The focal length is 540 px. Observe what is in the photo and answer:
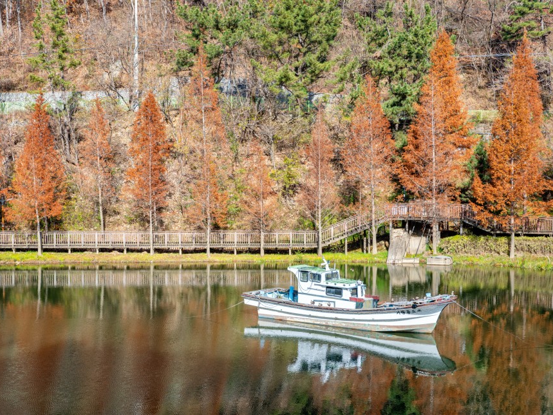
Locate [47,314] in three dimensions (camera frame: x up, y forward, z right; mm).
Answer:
(-5530, 28121, -11892)

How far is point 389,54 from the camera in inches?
1938

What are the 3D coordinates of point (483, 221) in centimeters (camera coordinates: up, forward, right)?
(-117, 4323, 1666)

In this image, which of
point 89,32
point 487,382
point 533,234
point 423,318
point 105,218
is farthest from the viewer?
point 89,32

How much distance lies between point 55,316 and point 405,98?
34.6 meters

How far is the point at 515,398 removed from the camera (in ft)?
57.2

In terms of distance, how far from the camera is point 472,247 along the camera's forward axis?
144 ft

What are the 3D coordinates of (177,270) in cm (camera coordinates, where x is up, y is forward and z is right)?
(-478, 4110, -754)

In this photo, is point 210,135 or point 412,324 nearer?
point 412,324

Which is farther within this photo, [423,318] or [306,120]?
[306,120]

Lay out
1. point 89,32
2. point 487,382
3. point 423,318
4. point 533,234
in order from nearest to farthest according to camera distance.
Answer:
point 487,382 → point 423,318 → point 533,234 → point 89,32

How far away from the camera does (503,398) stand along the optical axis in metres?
17.4

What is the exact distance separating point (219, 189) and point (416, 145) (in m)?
18.2

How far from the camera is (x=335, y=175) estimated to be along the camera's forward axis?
52963mm

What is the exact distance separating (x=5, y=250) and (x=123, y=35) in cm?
2950

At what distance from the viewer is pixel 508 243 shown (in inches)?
1699

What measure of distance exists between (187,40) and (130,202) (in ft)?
54.4

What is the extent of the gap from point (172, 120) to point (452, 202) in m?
31.2

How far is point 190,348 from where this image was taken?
22.3 meters

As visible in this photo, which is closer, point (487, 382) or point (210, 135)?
point (487, 382)

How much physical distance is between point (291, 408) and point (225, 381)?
3077 millimetres

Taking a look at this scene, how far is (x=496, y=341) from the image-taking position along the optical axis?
23163 millimetres

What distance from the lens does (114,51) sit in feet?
207
